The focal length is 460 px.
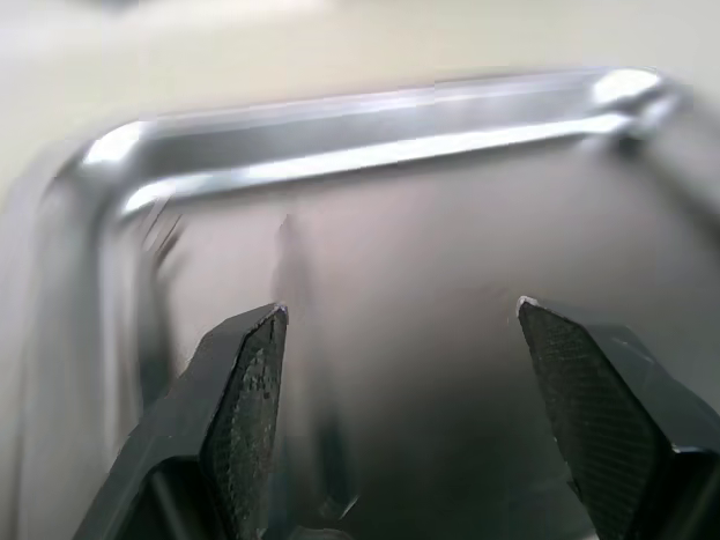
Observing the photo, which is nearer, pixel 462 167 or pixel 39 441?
pixel 39 441

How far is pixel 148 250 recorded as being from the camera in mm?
171

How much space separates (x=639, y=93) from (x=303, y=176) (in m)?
0.181

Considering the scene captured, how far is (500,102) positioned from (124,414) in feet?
0.682

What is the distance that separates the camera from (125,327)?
0.149 metres

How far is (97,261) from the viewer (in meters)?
0.157

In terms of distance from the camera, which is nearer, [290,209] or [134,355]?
[134,355]

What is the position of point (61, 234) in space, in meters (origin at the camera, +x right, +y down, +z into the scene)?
(-0.102, -0.012, 0.154)

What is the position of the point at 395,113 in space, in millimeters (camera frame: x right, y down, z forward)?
(17, -74, 216)

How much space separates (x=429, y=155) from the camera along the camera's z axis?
0.208m

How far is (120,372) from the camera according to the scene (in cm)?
13.6

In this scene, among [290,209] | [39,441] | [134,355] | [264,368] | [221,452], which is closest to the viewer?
[221,452]

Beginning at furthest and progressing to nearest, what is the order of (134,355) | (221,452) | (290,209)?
(290,209) > (134,355) > (221,452)

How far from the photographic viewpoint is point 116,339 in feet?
0.471

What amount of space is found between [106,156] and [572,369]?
7.45 inches

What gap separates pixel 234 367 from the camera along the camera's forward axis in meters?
0.068

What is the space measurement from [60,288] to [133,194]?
46 millimetres

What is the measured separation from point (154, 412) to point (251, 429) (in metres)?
0.016

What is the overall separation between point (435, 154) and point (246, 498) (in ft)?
0.572

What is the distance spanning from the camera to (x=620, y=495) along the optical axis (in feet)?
0.212

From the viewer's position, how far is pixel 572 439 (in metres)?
0.079

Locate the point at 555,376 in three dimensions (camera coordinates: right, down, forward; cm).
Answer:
(3.7, 2.0, 8.6)
